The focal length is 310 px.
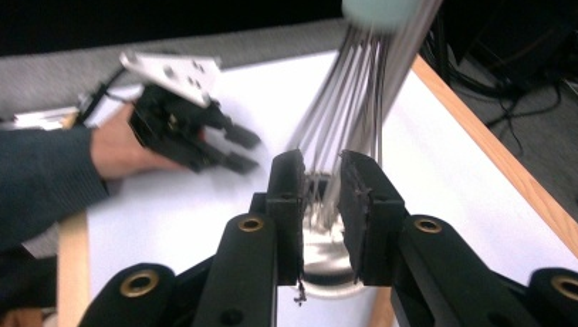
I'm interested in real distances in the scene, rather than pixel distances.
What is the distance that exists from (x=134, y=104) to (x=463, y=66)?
64.34 inches

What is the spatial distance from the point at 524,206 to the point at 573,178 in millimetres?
1163

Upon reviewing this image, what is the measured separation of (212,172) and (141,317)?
33.2 cm

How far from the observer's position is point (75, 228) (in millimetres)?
328

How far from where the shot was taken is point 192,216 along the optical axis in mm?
341

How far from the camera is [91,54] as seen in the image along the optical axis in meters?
1.384

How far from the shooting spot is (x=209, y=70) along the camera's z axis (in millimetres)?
280

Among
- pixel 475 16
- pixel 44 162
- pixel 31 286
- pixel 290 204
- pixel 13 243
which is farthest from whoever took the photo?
pixel 475 16

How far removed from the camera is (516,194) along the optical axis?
388mm

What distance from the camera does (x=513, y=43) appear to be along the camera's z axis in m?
1.283

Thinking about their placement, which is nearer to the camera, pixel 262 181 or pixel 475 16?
pixel 262 181

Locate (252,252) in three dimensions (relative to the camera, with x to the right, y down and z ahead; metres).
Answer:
(-0.007, 0.018, 0.062)

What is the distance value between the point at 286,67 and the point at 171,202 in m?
0.276

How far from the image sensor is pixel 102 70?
4.390 feet

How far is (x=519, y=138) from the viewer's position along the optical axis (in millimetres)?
1301

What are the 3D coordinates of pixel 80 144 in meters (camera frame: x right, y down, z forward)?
(-0.207, -0.019, 0.306)

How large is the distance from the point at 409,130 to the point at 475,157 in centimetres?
9.3

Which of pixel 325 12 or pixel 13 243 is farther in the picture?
pixel 325 12

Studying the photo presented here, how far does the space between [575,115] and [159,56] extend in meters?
1.837

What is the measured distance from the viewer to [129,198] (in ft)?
1.141

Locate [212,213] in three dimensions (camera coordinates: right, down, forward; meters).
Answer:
(-0.085, 0.056, 0.344)

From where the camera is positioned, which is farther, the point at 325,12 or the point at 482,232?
the point at 325,12

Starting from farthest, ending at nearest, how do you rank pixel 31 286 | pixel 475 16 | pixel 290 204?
pixel 475 16 > pixel 31 286 > pixel 290 204
